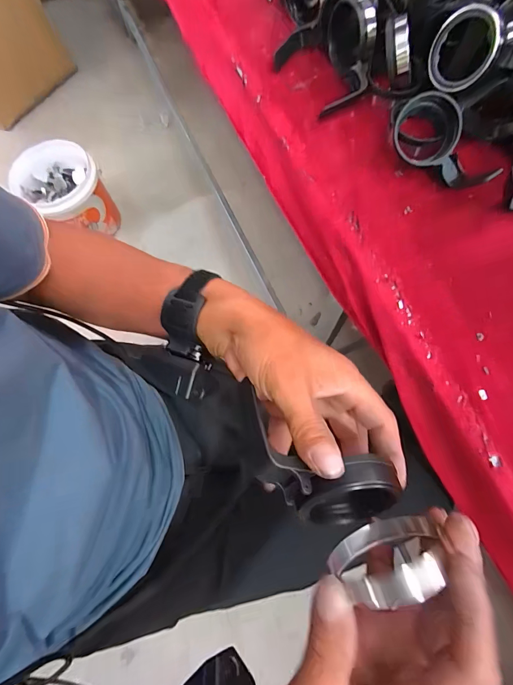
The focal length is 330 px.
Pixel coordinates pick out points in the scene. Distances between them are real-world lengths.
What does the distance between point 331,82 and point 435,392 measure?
0.401 metres

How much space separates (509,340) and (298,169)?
0.301 m

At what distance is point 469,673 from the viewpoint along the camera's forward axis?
0.149 metres

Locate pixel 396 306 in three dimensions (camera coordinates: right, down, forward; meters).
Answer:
(0.144, -0.036, 0.334)

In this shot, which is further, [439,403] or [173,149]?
[173,149]

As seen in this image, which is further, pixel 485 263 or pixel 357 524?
pixel 485 263

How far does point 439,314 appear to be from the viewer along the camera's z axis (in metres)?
0.332

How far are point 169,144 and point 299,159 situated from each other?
4.341ft

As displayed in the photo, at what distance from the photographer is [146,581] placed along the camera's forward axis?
1.128 feet

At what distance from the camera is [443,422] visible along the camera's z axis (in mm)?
310

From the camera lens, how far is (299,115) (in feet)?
1.353

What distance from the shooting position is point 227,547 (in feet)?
1.150

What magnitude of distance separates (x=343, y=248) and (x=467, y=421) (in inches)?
8.39

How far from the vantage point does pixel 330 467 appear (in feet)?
0.631

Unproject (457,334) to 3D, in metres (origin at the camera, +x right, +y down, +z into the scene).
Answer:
(0.201, -0.008, 0.327)

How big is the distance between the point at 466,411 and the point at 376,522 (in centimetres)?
14.9

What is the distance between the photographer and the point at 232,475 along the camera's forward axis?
1.252ft

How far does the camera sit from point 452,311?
0.332 metres

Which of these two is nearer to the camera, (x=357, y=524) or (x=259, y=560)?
(x=357, y=524)

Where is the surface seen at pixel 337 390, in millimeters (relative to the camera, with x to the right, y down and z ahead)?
(56, 34, 227)

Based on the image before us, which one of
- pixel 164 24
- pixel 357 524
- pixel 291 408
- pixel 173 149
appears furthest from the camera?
pixel 164 24

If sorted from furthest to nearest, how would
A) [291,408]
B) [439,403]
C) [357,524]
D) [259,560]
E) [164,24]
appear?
[164,24] → [259,560] → [439,403] → [357,524] → [291,408]

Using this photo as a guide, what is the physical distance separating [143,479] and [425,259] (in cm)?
36.0
